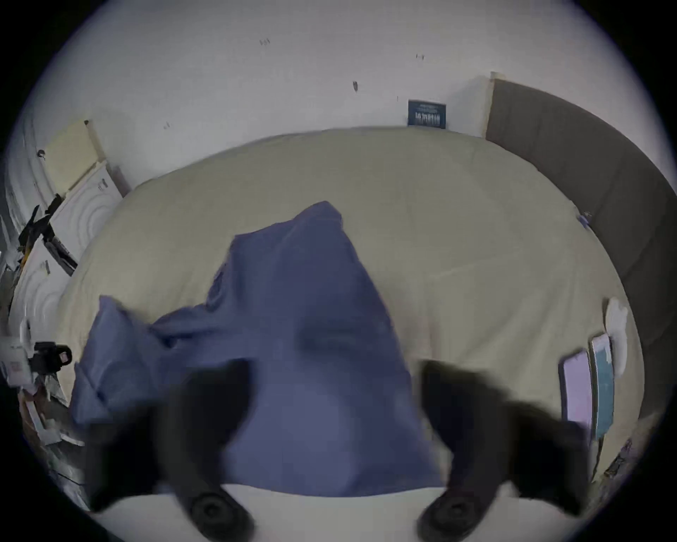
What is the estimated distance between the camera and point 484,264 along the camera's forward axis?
216 millimetres

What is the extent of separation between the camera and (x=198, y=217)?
1.153ft

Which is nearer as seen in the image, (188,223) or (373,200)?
(373,200)

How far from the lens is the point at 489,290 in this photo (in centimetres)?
19.5

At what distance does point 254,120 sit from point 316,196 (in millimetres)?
716

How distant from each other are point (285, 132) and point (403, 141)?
20.92 inches

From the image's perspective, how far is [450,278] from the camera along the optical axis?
0.696ft

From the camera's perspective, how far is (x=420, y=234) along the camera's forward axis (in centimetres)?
25.7

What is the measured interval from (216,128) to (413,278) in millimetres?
1056

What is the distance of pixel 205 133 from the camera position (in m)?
0.680

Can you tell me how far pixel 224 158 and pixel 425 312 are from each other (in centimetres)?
85.6

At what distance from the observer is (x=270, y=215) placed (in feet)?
1.033

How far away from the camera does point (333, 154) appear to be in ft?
1.521

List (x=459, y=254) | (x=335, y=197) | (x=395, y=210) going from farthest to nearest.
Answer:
(x=335, y=197)
(x=395, y=210)
(x=459, y=254)

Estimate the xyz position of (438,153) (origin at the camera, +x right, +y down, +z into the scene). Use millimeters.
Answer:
(266, -313, 431)

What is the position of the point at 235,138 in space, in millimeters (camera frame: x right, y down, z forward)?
(-486, -622, 726)

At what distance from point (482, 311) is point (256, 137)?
1006mm

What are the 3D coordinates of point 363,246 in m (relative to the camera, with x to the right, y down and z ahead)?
(0.032, -0.032, 0.253)

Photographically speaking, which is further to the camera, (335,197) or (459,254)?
(335,197)

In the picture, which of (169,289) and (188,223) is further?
(188,223)

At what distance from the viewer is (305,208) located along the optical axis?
0.309 metres

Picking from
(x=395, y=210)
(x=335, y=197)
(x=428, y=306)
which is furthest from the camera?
(x=335, y=197)

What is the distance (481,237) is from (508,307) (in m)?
0.112
